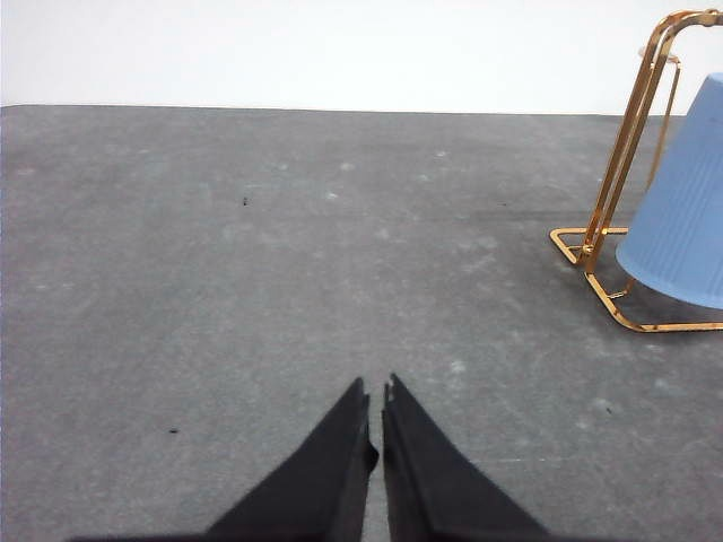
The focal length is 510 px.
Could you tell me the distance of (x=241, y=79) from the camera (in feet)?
2.197

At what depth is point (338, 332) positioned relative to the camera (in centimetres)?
31.5

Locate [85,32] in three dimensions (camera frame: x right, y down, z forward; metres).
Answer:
(-0.355, -0.291, 0.628)

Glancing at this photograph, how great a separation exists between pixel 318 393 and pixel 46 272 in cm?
22.1

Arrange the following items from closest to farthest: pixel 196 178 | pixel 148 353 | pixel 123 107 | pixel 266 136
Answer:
1. pixel 148 353
2. pixel 196 178
3. pixel 266 136
4. pixel 123 107

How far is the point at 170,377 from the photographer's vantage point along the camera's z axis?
0.278 meters

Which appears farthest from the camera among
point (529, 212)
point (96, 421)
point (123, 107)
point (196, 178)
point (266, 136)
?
point (123, 107)

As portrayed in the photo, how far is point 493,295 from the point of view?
0.355m

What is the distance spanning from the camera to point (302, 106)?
2.276 ft

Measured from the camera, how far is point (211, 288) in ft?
1.139

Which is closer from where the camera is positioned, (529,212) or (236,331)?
(236,331)

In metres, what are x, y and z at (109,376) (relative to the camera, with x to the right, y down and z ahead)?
(-0.143, 0.057, 0.276)

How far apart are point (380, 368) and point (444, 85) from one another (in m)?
0.511

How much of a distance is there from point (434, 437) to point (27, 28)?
2.476ft

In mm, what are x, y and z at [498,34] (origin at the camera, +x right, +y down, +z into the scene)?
(157, -302, 660)

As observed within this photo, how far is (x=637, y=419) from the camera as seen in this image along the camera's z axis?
0.267m

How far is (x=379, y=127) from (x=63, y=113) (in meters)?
0.391

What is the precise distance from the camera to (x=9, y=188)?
46.0 centimetres

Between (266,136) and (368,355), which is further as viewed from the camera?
(266,136)

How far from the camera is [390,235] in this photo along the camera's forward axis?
420 mm

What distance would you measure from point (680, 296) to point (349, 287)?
19.9cm

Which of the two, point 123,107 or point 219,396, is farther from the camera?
point 123,107

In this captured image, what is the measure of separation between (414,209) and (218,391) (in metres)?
0.252
